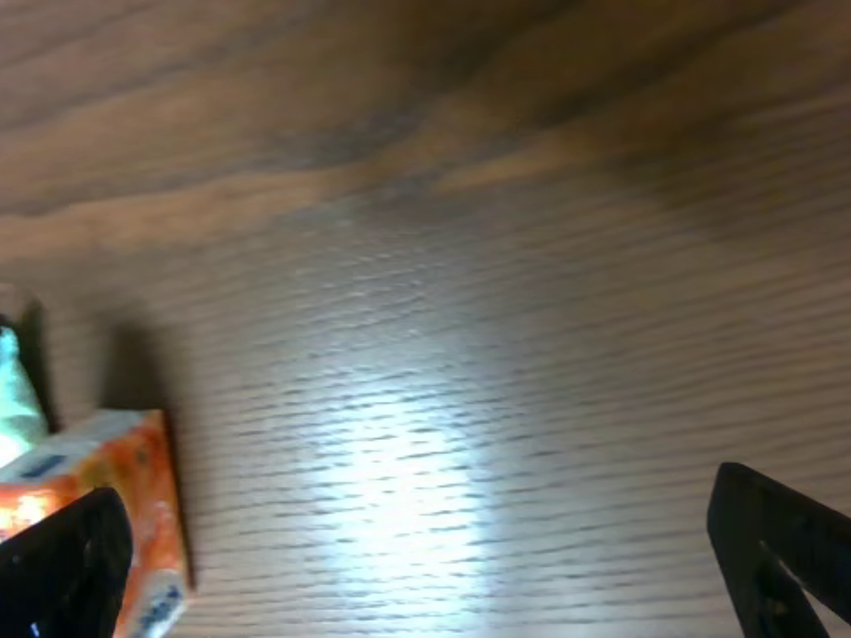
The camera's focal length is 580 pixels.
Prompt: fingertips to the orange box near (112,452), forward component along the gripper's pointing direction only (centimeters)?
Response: 5.8 centimeters

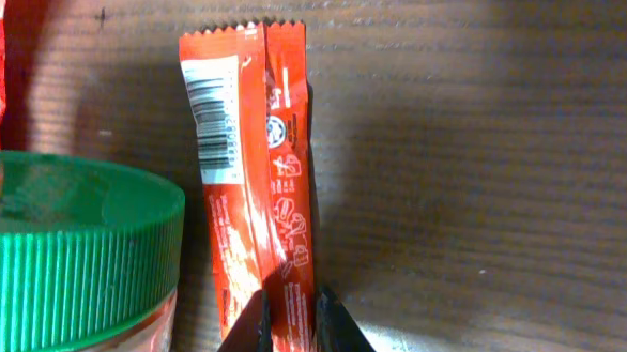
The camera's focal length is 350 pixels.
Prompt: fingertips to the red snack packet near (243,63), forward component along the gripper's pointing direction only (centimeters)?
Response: 2.5 centimeters

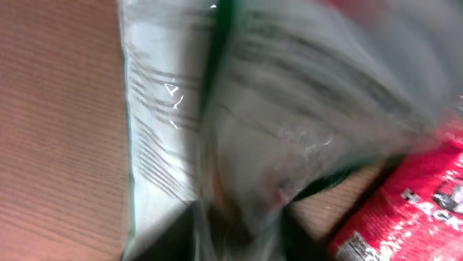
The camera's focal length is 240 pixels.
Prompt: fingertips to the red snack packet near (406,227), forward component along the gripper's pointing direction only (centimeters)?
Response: 1.4 centimeters

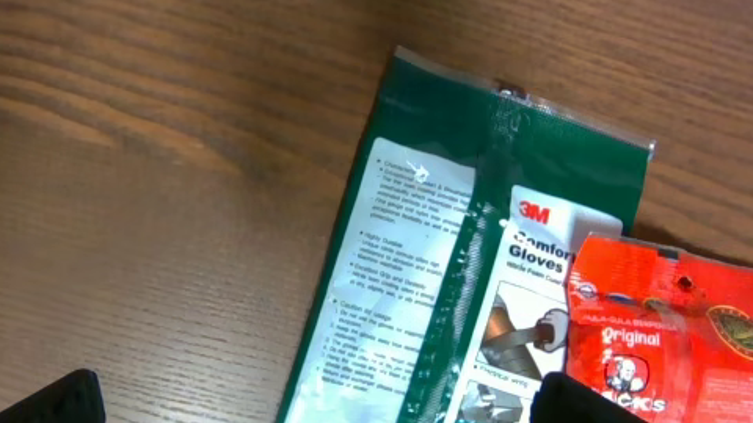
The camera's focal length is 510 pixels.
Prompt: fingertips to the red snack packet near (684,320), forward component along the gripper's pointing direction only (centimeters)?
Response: 11.3 centimeters

